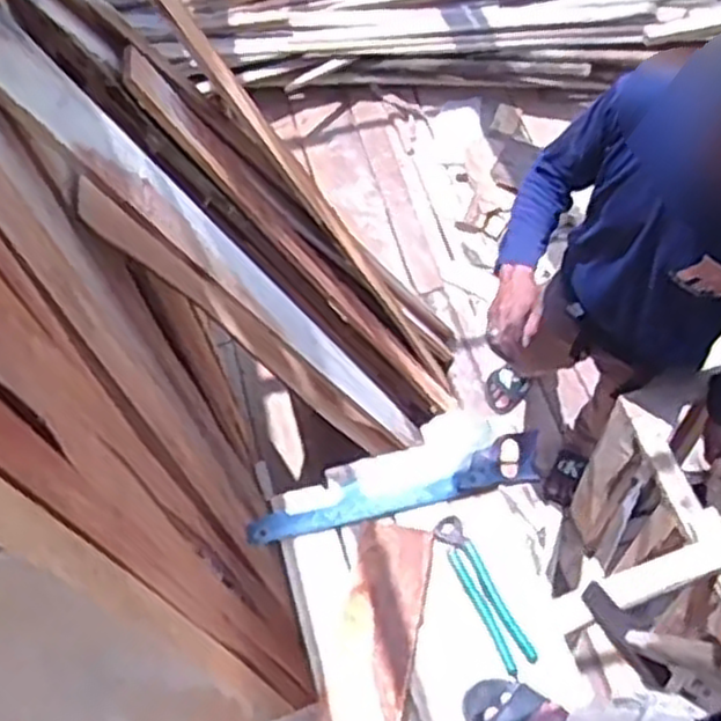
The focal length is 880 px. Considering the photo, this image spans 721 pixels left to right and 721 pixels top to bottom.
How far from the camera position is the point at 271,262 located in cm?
159.2

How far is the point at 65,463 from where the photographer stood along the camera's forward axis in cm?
80.3

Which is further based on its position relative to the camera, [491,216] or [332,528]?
[491,216]

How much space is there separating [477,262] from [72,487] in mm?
1982

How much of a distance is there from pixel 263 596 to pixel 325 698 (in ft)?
1.495

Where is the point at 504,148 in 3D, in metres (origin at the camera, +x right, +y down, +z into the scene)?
(0.468, -0.690, 2.792)

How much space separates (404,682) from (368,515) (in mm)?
264

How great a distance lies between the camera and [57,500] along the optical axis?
2.507 ft

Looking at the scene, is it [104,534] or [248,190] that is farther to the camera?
[248,190]

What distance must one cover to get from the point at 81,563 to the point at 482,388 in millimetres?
1796

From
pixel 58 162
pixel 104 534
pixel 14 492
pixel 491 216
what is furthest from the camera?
pixel 491 216

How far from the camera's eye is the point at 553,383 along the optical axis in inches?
92.01

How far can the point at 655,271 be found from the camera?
1.308 m

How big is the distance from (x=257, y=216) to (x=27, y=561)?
0.910m

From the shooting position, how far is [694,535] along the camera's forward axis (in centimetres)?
148.4

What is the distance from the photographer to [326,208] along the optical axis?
169.9 cm

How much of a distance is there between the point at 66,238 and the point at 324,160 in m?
1.873

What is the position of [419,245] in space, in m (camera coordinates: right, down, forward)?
(0.183, -0.355, 2.679)

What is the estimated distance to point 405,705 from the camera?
132.9cm

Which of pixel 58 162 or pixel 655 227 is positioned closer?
pixel 58 162

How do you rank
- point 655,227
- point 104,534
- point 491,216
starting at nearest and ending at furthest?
1. point 104,534
2. point 655,227
3. point 491,216

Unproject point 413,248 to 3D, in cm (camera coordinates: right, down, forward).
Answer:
(16.5, -34.7, 267.7)

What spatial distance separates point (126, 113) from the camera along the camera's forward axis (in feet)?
3.941
